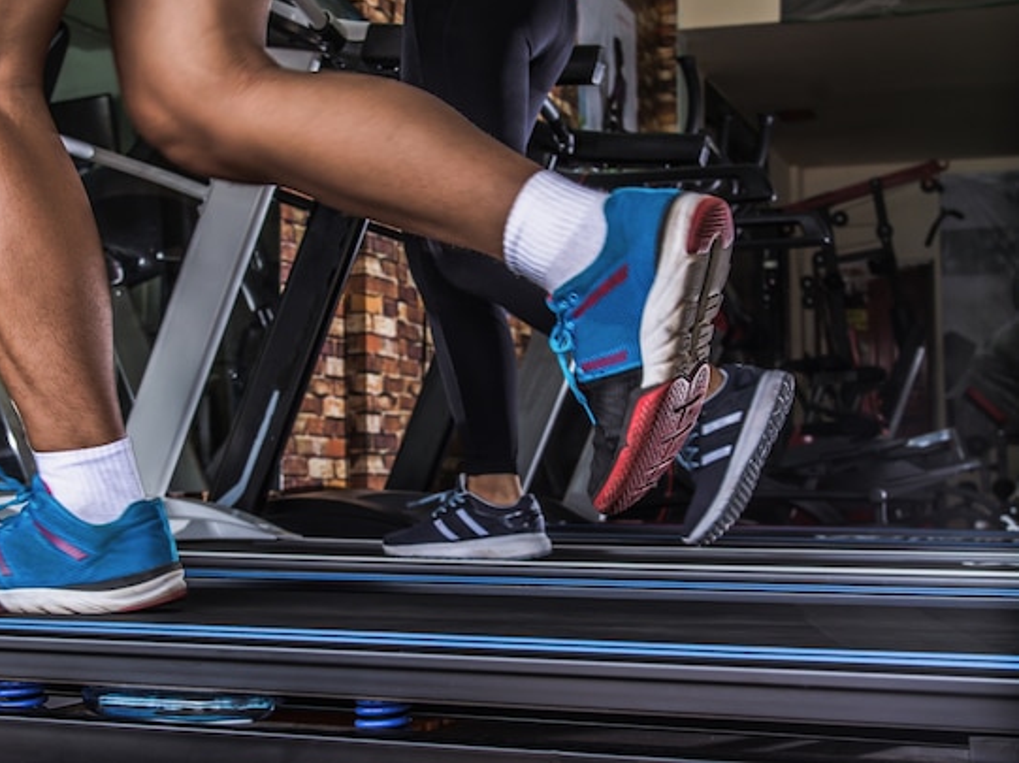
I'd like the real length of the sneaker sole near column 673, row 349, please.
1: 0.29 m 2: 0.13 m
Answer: 1
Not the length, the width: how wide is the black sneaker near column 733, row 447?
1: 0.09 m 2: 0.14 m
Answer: 1
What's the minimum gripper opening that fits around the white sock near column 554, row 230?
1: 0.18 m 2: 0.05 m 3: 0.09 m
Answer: 3
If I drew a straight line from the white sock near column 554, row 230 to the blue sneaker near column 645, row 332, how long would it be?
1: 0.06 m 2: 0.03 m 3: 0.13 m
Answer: 3
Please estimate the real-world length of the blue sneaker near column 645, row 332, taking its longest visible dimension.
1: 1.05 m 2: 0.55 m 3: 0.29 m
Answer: 3
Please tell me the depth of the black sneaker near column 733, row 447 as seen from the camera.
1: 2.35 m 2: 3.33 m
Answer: 1
